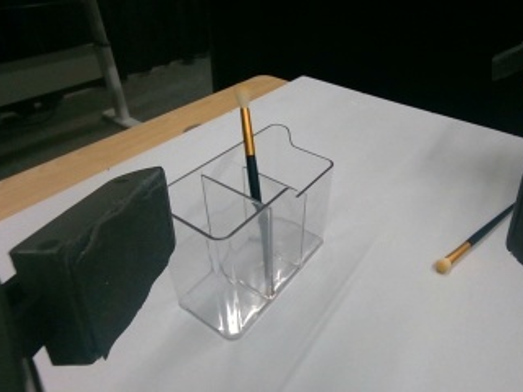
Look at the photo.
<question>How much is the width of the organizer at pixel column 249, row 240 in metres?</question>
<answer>approx. 0.146 meters</answer>
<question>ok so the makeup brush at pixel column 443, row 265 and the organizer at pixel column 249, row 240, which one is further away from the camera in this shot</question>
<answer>the makeup brush</answer>
